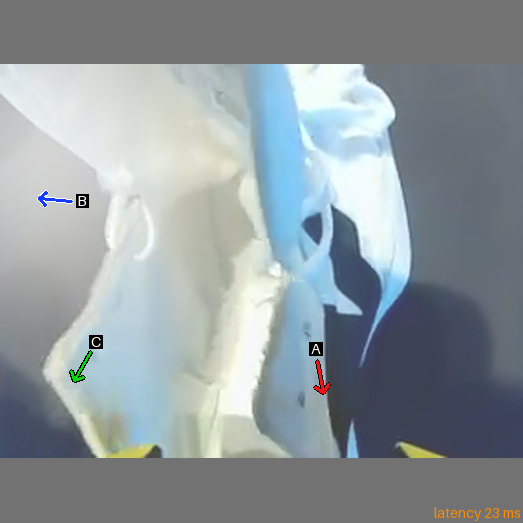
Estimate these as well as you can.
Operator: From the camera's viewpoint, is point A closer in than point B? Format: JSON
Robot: {"result": true}
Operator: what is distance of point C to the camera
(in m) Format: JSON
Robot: {"result_m": 0.085}
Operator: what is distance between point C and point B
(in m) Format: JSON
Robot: {"result_m": 0.222}
